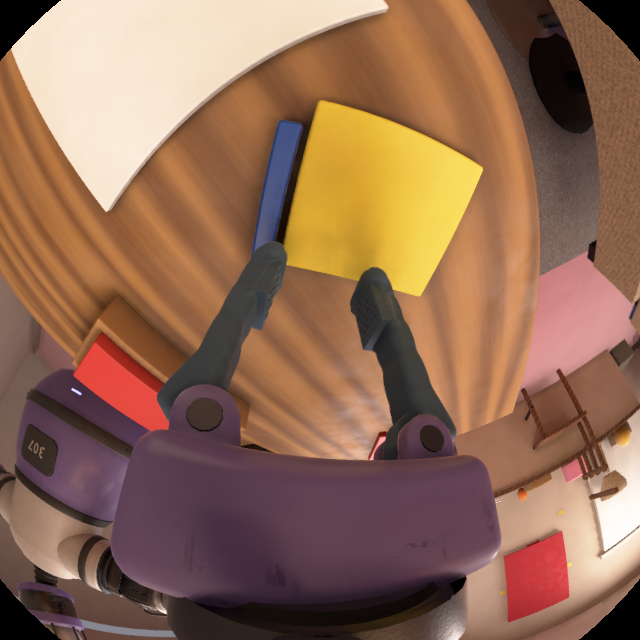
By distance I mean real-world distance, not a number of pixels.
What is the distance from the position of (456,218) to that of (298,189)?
95mm

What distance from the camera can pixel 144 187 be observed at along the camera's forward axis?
120 millimetres

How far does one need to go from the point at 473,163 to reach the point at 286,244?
0.402ft

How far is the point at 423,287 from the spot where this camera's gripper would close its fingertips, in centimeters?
7.6

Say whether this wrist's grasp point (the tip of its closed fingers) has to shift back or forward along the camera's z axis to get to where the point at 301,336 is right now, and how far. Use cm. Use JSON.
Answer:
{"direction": "forward", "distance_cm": 7.5}

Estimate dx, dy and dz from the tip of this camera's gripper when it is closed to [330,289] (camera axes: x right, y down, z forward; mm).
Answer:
(7, 1, 43)

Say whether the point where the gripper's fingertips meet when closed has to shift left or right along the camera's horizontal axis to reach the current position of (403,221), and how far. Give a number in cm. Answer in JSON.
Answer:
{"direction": "right", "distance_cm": 4.8}

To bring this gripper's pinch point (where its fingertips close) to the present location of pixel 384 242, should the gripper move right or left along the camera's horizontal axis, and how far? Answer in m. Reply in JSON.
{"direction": "right", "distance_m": 0.038}

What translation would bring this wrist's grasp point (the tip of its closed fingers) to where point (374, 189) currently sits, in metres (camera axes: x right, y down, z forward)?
(0.029, -0.048, -0.015)

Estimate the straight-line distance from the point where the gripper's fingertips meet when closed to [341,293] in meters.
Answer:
0.048

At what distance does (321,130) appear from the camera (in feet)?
0.323

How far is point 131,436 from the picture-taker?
37.8 centimetres

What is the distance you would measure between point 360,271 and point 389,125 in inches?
3.54

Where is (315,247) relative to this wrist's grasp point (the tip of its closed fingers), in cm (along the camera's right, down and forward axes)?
(-0.3, -2.0, 0.9)

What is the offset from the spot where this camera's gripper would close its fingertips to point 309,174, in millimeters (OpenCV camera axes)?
(-6, -53, -20)

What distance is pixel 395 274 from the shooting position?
15.4cm

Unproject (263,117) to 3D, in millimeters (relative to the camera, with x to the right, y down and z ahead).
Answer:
(-31, -110, 101)

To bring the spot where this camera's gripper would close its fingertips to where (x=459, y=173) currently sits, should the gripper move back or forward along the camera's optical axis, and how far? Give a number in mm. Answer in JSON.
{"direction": "back", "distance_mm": 26}

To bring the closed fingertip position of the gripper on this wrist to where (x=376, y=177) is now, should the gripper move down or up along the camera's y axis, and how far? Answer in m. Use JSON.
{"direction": "up", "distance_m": 0.053}

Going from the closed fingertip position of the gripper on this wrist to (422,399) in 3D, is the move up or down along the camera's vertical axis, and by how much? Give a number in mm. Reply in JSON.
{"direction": "down", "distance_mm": 50}
